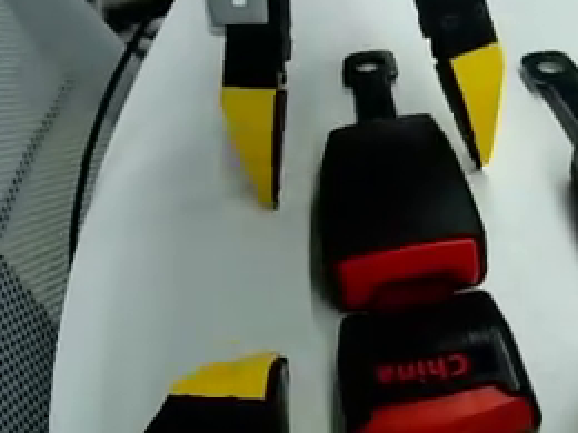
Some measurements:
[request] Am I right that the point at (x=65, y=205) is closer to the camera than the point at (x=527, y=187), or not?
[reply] Nope
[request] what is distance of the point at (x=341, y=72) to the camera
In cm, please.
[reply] ~24.9 centimetres
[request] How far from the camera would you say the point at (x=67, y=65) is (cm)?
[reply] ~27.9 centimetres
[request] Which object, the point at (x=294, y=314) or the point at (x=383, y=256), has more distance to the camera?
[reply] The point at (x=294, y=314)
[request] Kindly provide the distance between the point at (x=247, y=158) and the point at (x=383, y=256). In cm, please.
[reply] ~7.7 centimetres
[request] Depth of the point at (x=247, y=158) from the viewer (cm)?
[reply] ~18.6 centimetres
